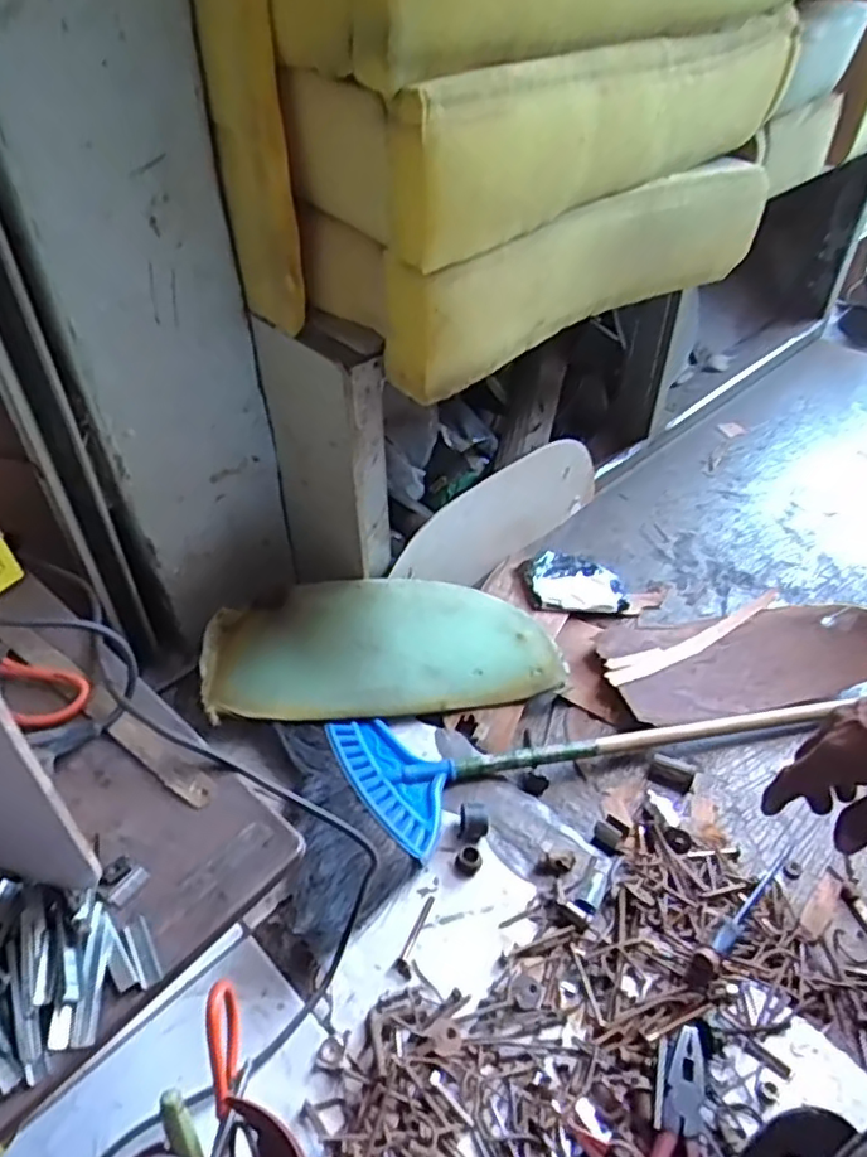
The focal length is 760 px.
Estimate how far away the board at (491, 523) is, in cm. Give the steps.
Endpoints: (393, 578), (581, 443)
Physical size: about 31.2 cm
Apparent size = sqrt((581 - 393)^2 + (578 - 443)^2) = 231 px
Distance = focal length * physical size / apparent size = 760 * 31.2 / 231 = 102.6 cm
